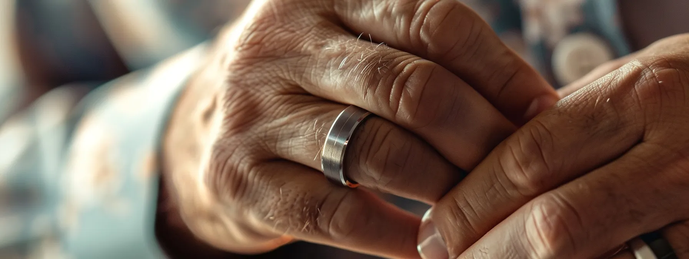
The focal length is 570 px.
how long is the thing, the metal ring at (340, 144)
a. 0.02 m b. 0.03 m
a

